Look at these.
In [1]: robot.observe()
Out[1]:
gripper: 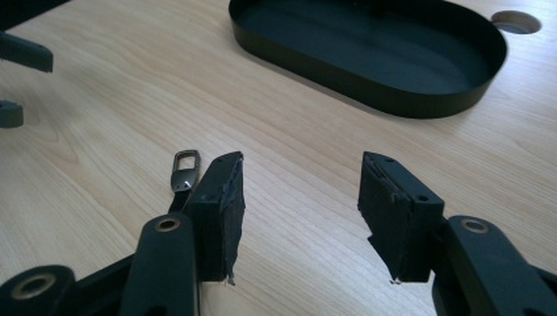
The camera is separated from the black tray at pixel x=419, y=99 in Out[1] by 0.236 metres.
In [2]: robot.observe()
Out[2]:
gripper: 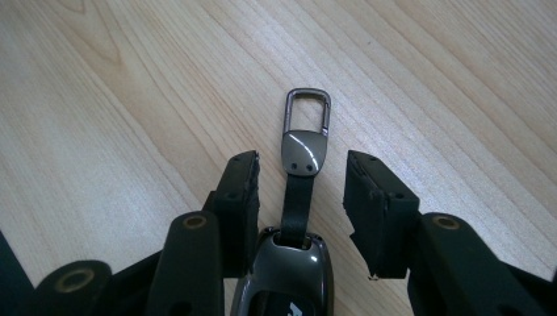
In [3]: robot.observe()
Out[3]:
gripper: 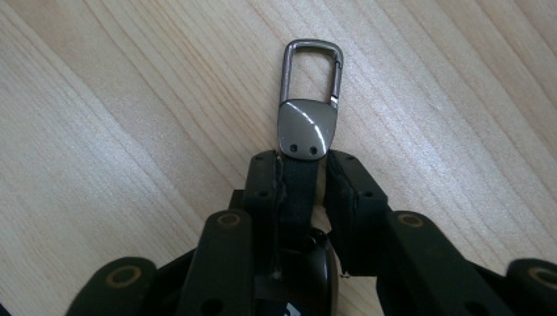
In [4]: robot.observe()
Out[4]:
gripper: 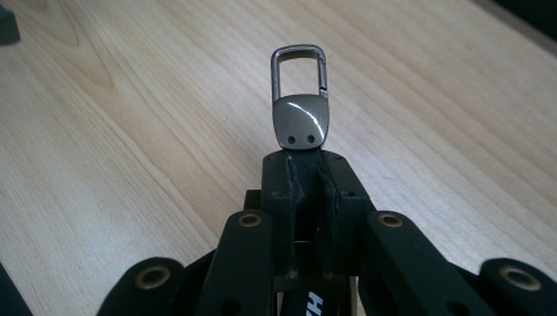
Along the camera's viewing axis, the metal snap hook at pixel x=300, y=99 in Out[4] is 0.085 metres out.
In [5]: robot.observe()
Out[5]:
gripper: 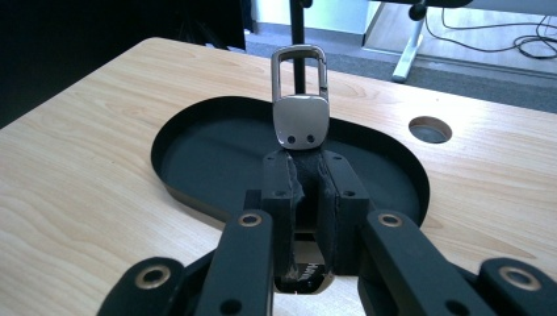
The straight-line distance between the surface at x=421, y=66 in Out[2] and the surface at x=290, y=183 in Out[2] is 0.087 metres.
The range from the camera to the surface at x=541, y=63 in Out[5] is 1.549 metres.
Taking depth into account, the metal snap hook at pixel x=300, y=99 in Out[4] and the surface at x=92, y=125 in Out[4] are 0.137 metres apart.
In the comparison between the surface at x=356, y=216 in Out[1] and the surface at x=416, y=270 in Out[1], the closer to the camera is the surface at x=416, y=270 in Out[1].
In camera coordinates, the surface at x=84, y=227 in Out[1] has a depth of 0.217 metres.
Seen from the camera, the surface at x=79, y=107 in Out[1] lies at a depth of 0.295 metres.
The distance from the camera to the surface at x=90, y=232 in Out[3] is 0.114 metres.
